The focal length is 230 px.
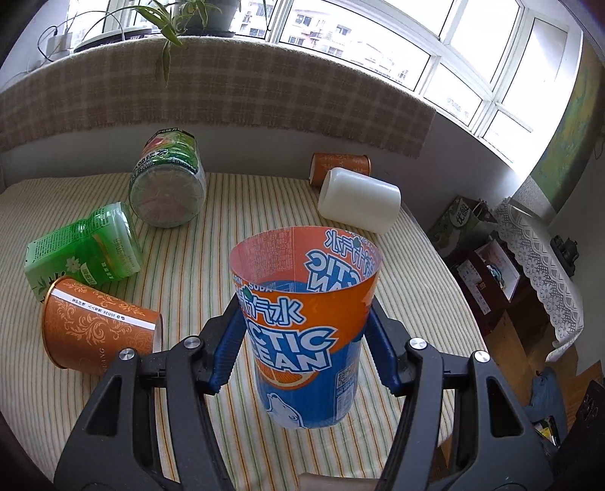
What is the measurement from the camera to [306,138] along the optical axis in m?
0.363

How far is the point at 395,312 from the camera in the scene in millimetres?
244

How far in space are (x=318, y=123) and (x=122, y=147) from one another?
1.073ft

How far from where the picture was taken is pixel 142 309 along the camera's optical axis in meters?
0.126

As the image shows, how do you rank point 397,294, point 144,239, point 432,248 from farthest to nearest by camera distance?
point 432,248 → point 397,294 → point 144,239

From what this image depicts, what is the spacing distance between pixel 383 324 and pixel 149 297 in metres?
0.190

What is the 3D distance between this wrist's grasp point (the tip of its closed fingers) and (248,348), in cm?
8.4

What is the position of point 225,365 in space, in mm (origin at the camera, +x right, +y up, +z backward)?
(-29, -47, -76)

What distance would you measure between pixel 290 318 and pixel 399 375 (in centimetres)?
4.4

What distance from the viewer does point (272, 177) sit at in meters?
0.348

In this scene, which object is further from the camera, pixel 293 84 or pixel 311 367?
pixel 293 84

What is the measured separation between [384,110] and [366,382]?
1.343 ft

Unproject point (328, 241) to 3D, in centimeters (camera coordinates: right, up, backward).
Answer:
(1.3, 0.0, -12.3)

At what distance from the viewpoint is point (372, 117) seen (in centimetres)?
35.7

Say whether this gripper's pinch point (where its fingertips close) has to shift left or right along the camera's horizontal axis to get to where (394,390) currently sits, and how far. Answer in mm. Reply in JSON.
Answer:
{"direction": "right", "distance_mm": 32}

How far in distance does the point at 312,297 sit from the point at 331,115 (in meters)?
0.351

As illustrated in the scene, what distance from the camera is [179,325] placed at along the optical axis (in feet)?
0.550

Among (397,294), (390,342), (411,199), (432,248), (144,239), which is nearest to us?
(390,342)

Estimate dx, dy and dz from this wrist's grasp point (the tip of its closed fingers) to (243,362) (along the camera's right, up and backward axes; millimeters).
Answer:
(-48, -63, -36)

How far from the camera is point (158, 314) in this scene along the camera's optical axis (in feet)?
0.432

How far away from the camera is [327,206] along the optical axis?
0.288m

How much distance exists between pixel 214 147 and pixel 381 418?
410 millimetres

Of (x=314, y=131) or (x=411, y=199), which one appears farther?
(x=411, y=199)

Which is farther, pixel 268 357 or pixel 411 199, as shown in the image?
pixel 411 199

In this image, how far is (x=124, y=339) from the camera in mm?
100

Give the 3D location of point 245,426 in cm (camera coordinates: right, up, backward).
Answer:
(-4.3, -13.8, -13.0)

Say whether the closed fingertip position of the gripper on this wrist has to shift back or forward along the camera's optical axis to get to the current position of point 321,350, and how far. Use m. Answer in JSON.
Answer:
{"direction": "back", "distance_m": 0.049}
